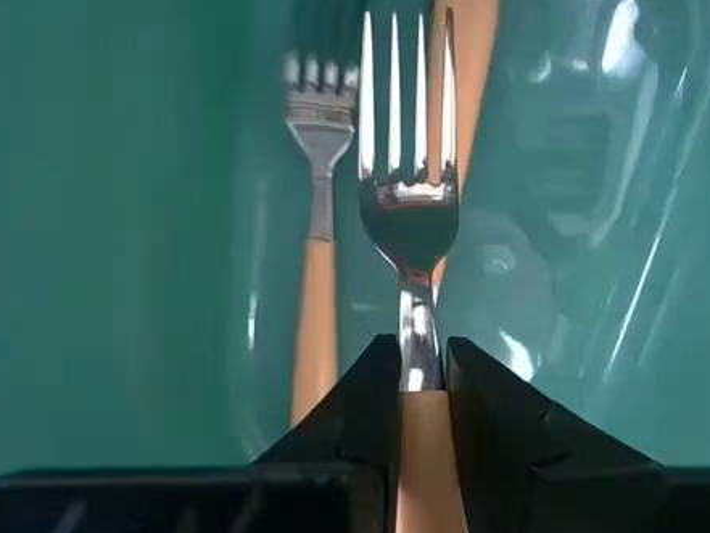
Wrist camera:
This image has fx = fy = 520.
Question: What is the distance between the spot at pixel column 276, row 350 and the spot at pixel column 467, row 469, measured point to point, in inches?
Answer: approx 5.4 inches

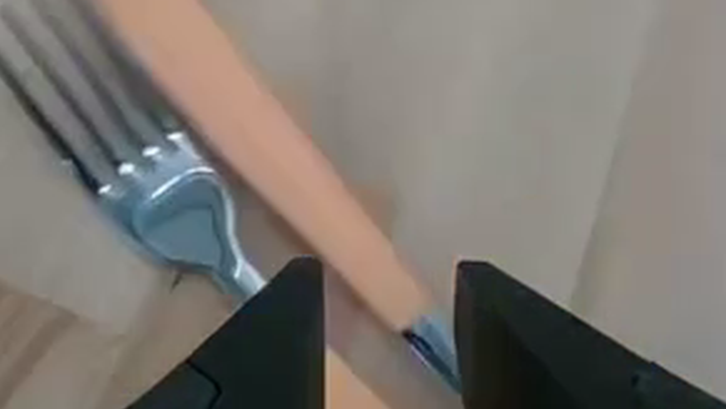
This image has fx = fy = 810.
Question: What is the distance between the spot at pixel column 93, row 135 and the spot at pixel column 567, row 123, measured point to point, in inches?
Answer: approx 4.3 inches

